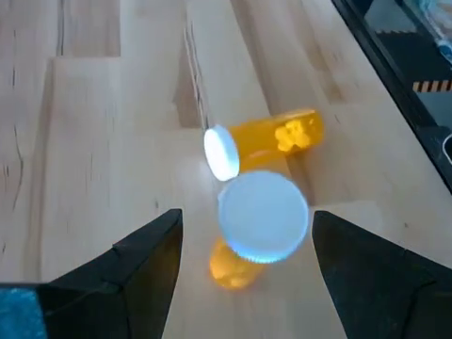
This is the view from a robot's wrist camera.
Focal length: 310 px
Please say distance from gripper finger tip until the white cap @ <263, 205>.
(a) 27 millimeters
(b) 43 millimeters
(a) 27 millimeters
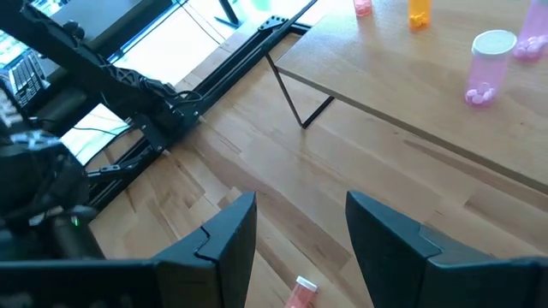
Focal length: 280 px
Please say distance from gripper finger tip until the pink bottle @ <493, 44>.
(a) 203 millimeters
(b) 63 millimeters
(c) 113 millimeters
(a) 203 millimeters
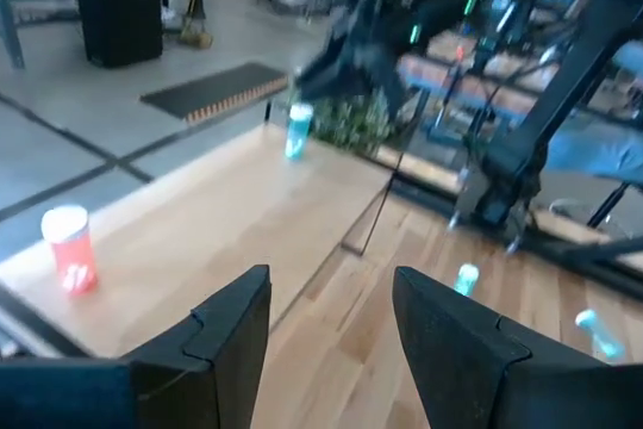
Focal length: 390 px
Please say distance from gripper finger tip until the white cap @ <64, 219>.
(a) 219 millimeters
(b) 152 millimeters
(a) 219 millimeters
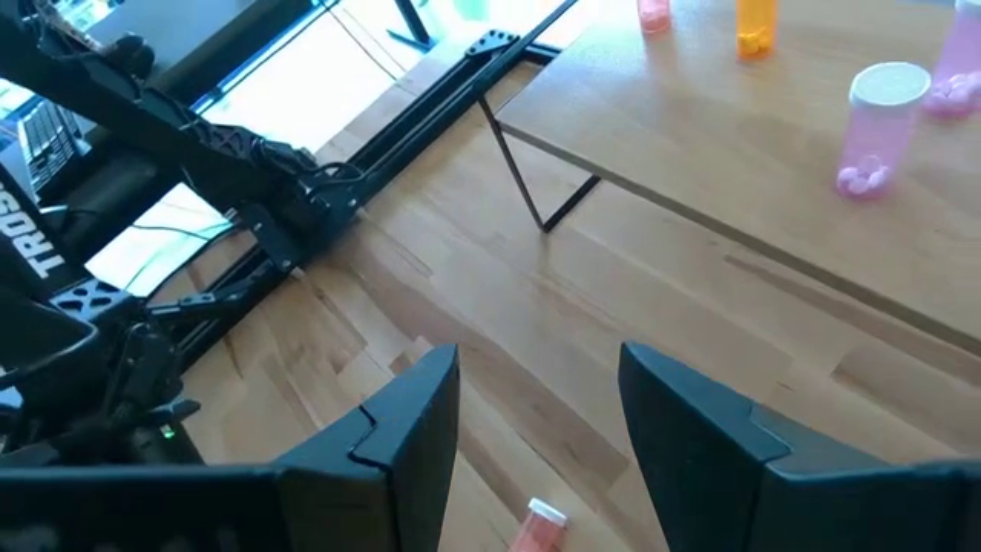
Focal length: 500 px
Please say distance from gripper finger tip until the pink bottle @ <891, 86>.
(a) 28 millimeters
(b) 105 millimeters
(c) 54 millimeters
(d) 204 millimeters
(d) 204 millimeters
